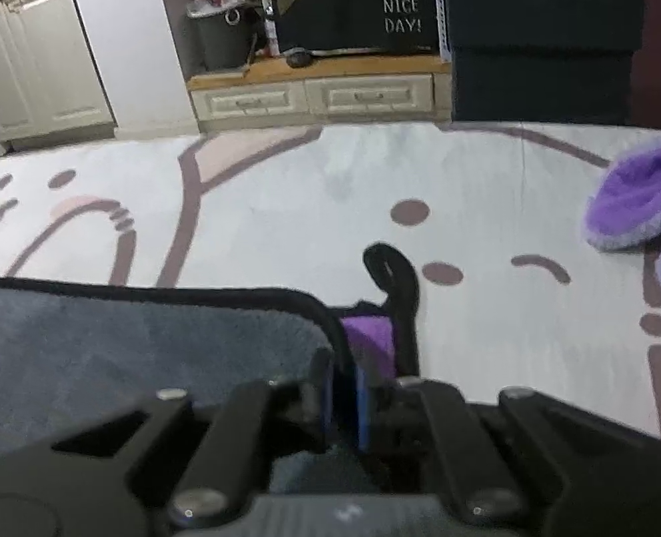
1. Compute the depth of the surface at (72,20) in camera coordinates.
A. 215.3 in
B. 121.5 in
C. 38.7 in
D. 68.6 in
D
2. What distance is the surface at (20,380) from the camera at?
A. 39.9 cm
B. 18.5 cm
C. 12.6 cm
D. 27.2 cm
B
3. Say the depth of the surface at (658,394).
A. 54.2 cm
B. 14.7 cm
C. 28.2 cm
B
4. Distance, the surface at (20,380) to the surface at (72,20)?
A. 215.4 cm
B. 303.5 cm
A
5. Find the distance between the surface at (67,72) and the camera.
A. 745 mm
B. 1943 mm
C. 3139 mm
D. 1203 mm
B
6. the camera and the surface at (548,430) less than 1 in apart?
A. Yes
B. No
B
